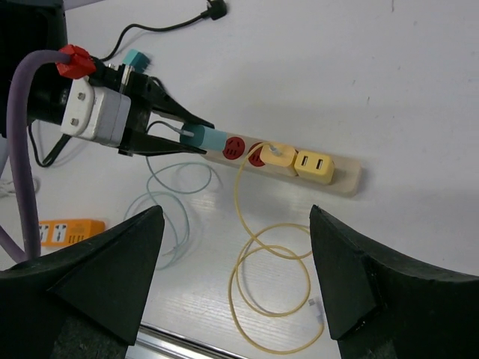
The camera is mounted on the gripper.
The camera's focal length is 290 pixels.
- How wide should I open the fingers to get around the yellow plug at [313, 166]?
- approx. 4.5 cm
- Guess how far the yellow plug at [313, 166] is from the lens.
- approx. 34.1 cm
